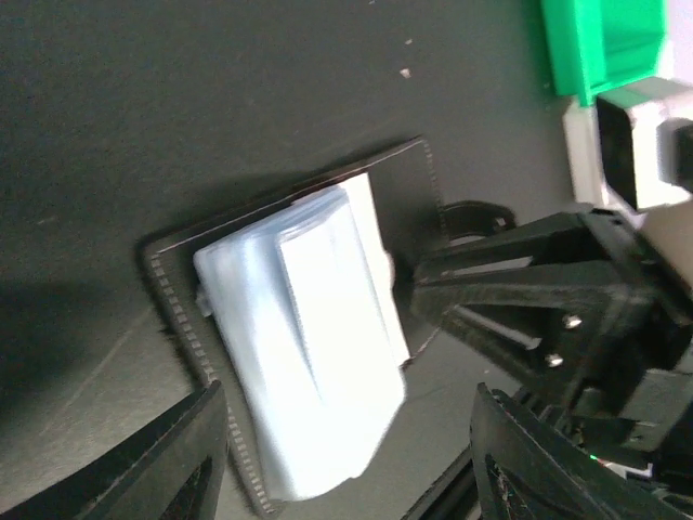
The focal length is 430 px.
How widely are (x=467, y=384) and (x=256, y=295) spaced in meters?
0.187

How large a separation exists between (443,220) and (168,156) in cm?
16.0

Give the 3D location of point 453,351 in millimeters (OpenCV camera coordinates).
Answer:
(63, 53, 255)

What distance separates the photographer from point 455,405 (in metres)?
0.257

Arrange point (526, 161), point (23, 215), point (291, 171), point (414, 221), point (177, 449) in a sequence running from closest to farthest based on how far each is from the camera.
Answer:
point (177, 449)
point (23, 215)
point (291, 171)
point (414, 221)
point (526, 161)

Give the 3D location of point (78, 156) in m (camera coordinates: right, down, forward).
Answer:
(-0.068, -0.027, 0.107)

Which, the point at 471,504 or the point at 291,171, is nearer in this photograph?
the point at 291,171

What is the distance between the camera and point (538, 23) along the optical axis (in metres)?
0.378

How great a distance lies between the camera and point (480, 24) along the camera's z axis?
0.285m

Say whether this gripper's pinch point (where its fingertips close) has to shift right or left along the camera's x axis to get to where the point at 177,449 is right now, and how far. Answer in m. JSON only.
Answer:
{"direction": "left", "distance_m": 0.028}

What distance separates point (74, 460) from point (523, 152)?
13.72 inches

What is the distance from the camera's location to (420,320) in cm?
22.3

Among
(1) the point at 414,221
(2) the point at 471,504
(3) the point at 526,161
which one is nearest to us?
(1) the point at 414,221

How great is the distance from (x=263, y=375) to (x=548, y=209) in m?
0.346

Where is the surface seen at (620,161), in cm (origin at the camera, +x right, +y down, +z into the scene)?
(10.6, -3.9, 16.2)

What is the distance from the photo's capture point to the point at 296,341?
0.442 feet

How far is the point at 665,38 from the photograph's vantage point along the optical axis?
17.96 inches

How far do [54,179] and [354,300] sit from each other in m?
0.097

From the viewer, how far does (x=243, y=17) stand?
14.4 centimetres

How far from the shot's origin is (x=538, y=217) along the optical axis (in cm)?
37.1

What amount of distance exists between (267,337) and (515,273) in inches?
4.15

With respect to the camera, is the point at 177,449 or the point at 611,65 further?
the point at 611,65

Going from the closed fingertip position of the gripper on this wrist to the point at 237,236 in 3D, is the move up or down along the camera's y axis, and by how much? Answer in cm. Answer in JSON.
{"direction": "up", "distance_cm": 4.1}

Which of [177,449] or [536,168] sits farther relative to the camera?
[536,168]

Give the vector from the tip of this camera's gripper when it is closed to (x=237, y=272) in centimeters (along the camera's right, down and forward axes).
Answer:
(-3.3, -3.0, 2.9)

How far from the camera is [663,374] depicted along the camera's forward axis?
0.149 meters

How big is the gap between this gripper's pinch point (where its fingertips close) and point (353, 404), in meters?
0.062
